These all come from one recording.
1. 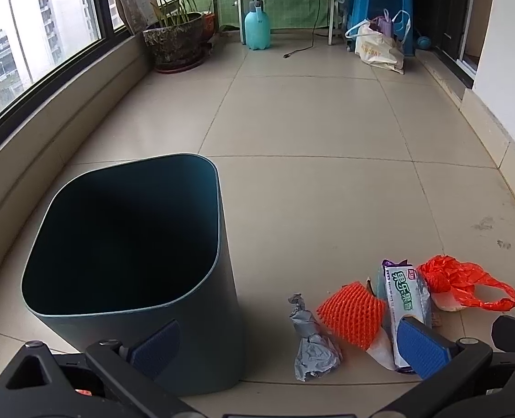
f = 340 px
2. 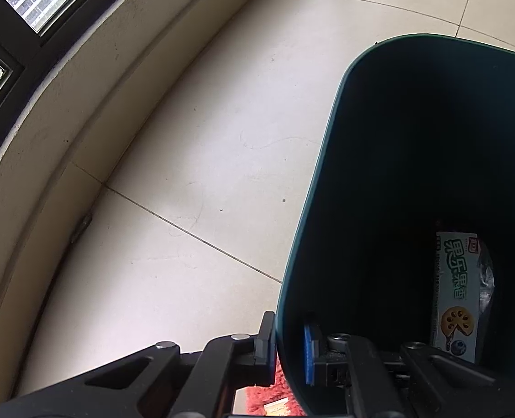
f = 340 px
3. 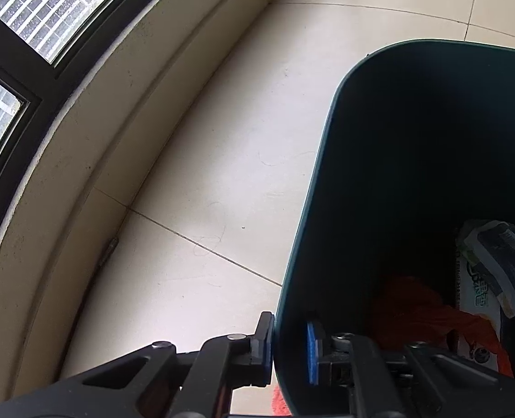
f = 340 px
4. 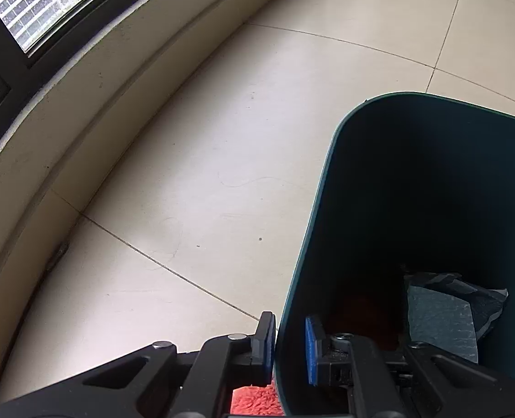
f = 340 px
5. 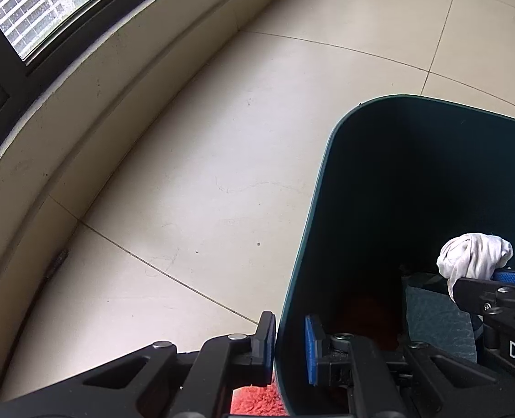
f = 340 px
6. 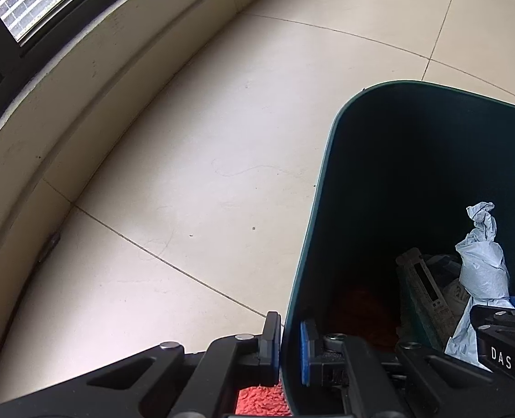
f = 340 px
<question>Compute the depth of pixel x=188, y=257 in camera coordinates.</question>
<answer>approx. 44.4cm</answer>
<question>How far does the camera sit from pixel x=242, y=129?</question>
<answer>approx. 52.9cm</answer>
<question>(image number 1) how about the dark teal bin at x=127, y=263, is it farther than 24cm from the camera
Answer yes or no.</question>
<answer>yes</answer>
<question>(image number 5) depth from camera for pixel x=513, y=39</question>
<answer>approx. 61.5cm</answer>
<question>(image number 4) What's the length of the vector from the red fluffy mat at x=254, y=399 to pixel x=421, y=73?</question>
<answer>approx. 61.1cm</answer>
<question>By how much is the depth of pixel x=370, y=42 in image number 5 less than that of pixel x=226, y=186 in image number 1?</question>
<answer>14.8cm</answer>
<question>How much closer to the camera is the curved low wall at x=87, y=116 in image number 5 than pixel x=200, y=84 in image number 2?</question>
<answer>8.9cm</answer>
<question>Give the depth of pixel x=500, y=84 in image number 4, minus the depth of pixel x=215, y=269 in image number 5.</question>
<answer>7.5cm</answer>
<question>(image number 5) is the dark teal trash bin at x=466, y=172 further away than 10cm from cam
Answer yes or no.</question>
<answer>yes</answer>
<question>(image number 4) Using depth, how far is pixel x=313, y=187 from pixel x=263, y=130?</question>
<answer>approx. 13.7cm</answer>
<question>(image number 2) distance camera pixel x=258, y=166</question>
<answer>approx. 47.1cm</answer>
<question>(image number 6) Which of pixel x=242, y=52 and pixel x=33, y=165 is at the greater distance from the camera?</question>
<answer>pixel x=242, y=52</answer>
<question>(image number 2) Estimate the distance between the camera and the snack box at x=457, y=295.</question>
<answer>approx. 28.9cm</answer>
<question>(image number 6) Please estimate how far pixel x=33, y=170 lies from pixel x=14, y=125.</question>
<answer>approx. 8.0cm</answer>
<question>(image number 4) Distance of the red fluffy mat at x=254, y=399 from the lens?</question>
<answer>approx. 32.2cm</answer>
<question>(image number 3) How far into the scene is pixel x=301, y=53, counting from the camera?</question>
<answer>approx. 57.4cm</answer>
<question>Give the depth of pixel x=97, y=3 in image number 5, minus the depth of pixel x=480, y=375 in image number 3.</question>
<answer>38.3cm</answer>
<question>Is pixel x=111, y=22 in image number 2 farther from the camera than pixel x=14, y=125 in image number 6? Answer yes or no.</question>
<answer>yes</answer>
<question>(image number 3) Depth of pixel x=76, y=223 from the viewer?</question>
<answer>approx. 49.9cm</answer>
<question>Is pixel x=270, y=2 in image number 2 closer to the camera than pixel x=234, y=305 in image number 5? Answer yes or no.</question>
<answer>no</answer>
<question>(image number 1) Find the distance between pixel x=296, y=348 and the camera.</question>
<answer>approx. 48.9cm</answer>
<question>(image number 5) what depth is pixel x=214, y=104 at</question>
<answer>approx. 61.2cm</answer>
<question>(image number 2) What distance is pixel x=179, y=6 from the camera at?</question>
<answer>approx. 52.9cm</answer>
